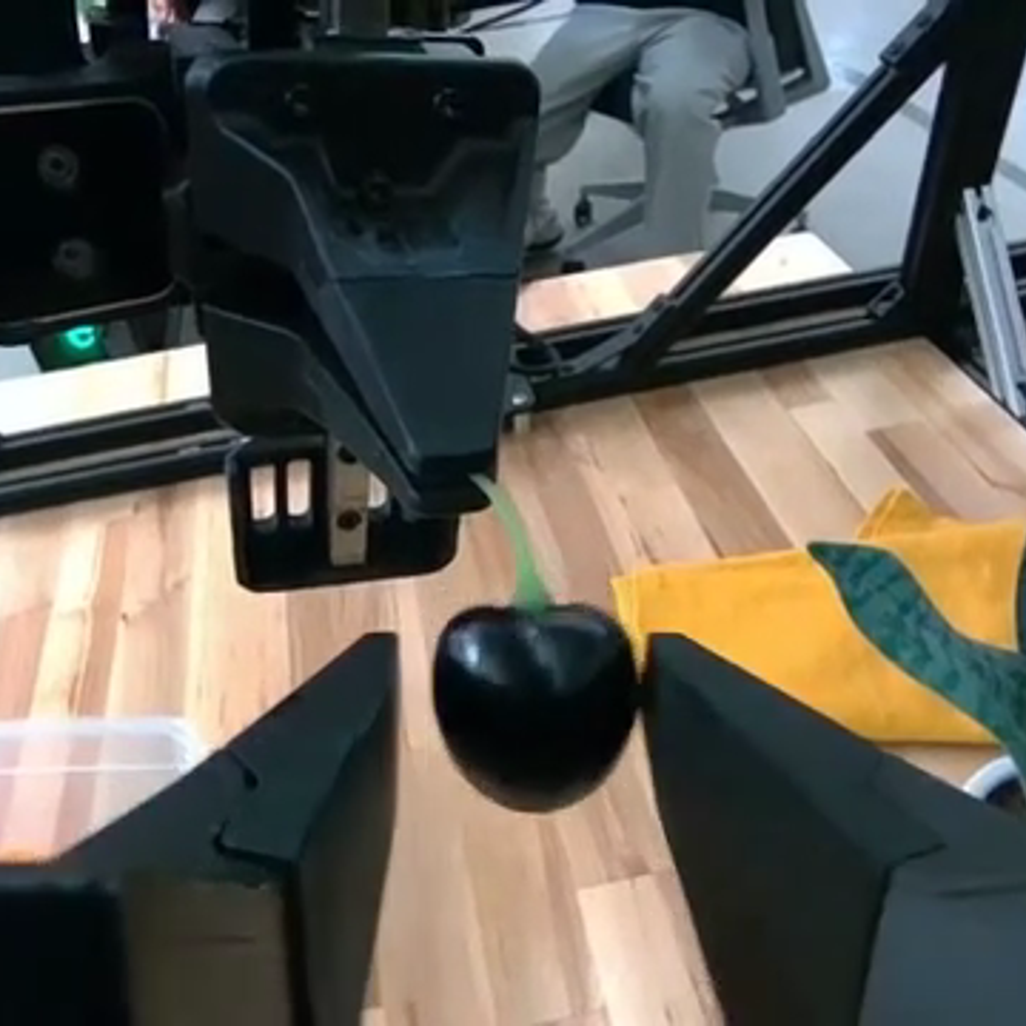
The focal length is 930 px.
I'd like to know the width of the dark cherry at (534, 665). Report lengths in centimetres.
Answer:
Somewhere near 2.1 cm.
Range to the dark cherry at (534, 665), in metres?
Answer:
Roughly 0.093 m from the viewpoint.
